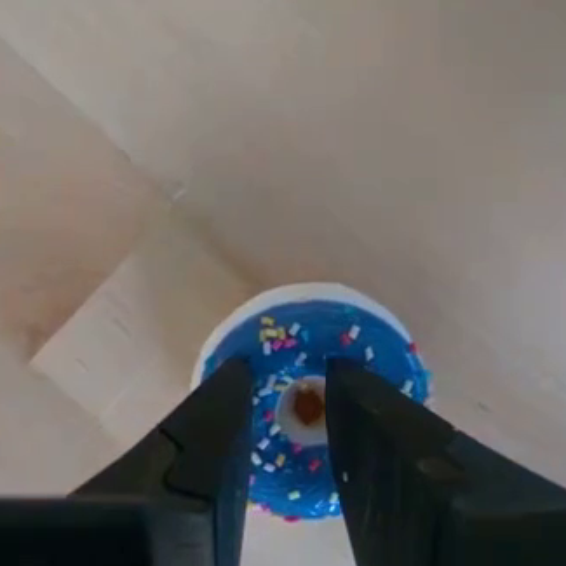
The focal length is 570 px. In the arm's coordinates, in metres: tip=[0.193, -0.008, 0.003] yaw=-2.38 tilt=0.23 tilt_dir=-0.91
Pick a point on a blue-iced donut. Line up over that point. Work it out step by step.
Blue-iced donut: pixel (314, 410)
Where the gripper would land: (296, 390)
Offset right in the picture ≈ 0.004 m
Offset up in the picture ≈ -0.003 m
Picture right, in the arm's axes = (cos(yaw), sin(yaw)) = (cos(-2.38), sin(-2.38)) = (-0.724, -0.690)
Picture up, in the arm's axes = (-sin(yaw), cos(yaw)) = (0.690, -0.724)
Move = offset right * picture right + offset up * picture up = 0.004 * (-0.724, -0.690) + (-0.003) * (0.690, -0.724) = (-0.005, -0.001) m
Goal = tip + move = (0.193, -0.008) + (-0.005, -0.001) = (0.188, -0.009) m
Distance to move = sqrt((-0.005)^2 + (-0.001)^2) = 0.005 m
Lined up already (within 0.02 m)? 0.005 < 0.02, so yes
